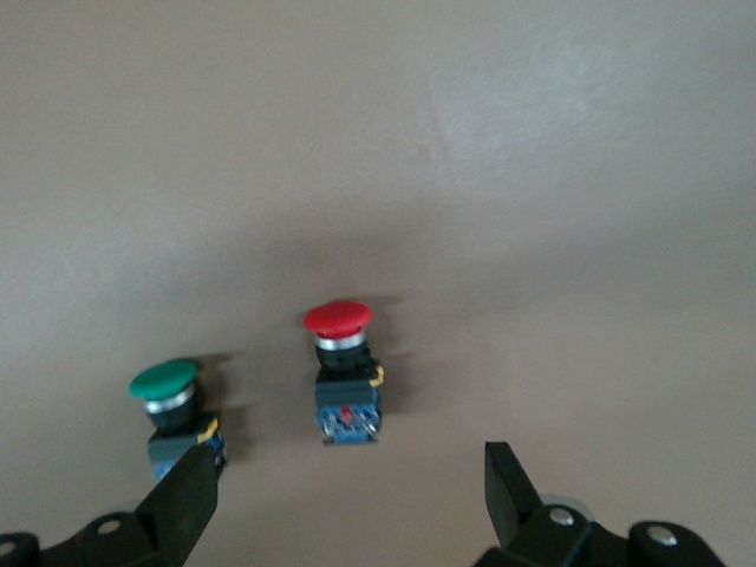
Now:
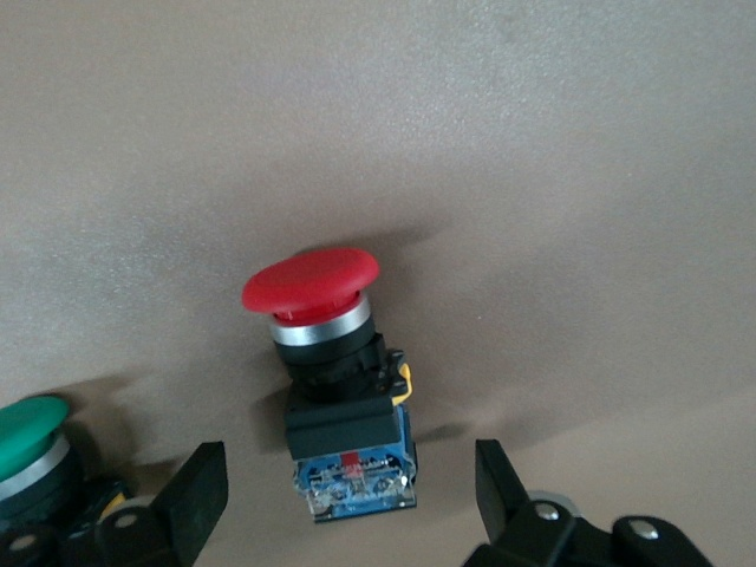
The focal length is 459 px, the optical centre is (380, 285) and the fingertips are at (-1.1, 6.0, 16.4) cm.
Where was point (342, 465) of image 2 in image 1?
[341, 413]
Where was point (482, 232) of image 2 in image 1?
[430, 299]
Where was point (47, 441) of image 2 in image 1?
[187, 384]
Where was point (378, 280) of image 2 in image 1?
[372, 321]
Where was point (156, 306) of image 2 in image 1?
[251, 319]
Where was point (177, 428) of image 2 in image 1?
[253, 387]
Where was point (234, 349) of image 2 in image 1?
[291, 346]
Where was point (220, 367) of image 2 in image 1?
[282, 356]
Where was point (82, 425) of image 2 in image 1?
[200, 379]
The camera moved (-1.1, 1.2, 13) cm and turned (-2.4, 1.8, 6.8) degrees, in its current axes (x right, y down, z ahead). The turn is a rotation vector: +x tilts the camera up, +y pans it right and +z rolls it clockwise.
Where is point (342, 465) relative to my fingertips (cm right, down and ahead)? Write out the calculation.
Match in image 1: (341, 413)
Lens distortion: small
Without the rotation = (341, 413) rotated by (2.4, -1.8, -6.8) degrees = (341, 397)
Disparity in y = 397 - 465 = -68 px
Pixels from centre = 397 - 285 = 112 px
Depth = (focal length · move down - pixels from centre · move ahead) / disparity = (459 · 1.2 - 112 · 13) / (-68) = (550.8 - 1456) / (-68) = -905.2 / (-68) = 13.3 cm
Right of the camera = (x - centre x) · depth / focal length = (342 - 380) · 13.3 / 459 = -1.1 cm
Down from the camera = (y - centre y) · depth / focal length = (465 - 285) · 13.3 / 459 = 5.2 cm
Offset = (right, down, depth) - fingertips = (-1.1, 5.2, 13.3) - (-1.1, 6.0, 16.4) = (0.0, -0.8, -3.1) cm
Between the fingers? maybe
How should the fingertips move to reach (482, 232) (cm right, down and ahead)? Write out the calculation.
Match in image 1: (430, 299)
Lens distortion: small
Without the rotation = (430, 299) rotated by (2.4, -1.8, -6.8) degrees = (416, 275)
Disparity in x = 416 - 482 = -66 px
Pixels from centre = 416 - 380 = 36 px
Depth = (focal length · move right - pixels from centre · move ahead) / disparity = (459 · (-1.1) - 36 · 13) / (-66) = (-504.9 - 468) / (-66) = -972.9 / (-66) = 14.7 cm
Right of the camera = (x - centre x) · depth / focal length = (482 - 380) · 14.7 / 459 = 3.3 cm
Down from the camera = (y - centre y) · depth / focal length = (232 - 285) · 14.7 / 459 = -1.7 cm
Offset = (right, down, depth) - fingertips = (3.3, -1.7, 14.7) - (-1.1, 6.0, 16.4) = (4.4, -7.7, -1.7) cm
Between the fingers? no
